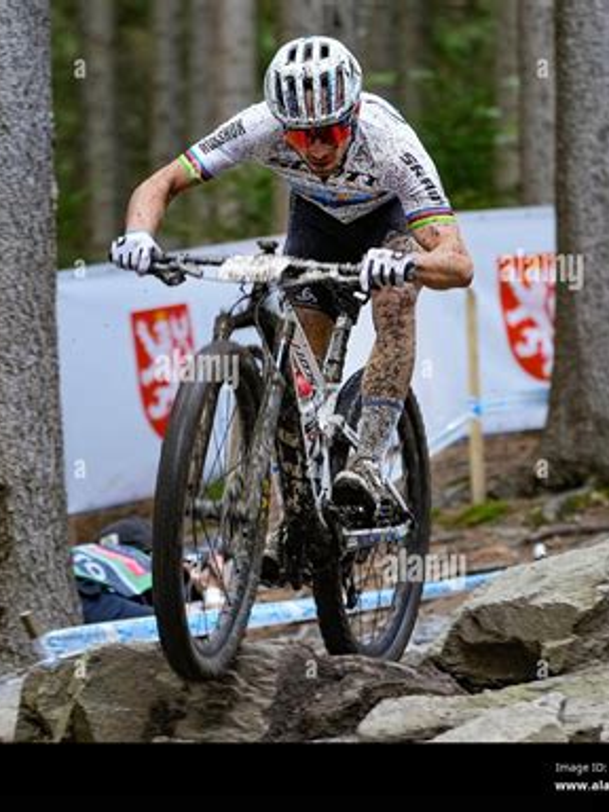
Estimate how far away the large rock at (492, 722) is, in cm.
587.1
